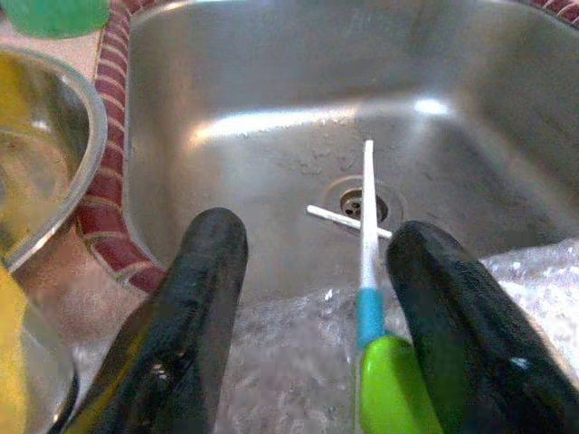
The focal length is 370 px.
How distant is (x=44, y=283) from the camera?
122 mm

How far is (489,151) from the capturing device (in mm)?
426

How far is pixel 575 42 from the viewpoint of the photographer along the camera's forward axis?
1.108 ft

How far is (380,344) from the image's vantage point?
93 millimetres

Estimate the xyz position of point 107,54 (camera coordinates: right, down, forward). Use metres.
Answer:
(-0.115, -0.101, 0.229)

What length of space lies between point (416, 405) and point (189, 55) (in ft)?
1.115

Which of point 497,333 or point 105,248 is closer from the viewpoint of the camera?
point 497,333

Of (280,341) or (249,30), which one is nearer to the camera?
(280,341)

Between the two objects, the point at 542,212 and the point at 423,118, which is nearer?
the point at 542,212

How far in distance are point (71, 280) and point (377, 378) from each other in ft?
0.342

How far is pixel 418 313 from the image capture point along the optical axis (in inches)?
3.38

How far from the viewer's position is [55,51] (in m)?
0.224

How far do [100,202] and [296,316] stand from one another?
10.0 cm

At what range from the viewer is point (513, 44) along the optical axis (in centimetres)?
38.7

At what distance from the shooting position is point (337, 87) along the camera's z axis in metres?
0.430

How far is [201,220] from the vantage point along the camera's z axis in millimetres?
97

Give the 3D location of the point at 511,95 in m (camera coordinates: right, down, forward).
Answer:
(0.250, -0.133, 0.404)

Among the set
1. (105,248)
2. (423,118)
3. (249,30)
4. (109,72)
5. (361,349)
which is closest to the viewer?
(361,349)

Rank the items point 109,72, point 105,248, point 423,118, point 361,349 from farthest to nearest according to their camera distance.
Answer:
point 423,118 → point 109,72 → point 105,248 → point 361,349

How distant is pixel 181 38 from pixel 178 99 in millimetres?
52

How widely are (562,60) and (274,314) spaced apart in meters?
0.407

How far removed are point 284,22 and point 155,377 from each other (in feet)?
1.206

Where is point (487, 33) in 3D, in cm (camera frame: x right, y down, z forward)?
(21.8, -20.0, 39.8)
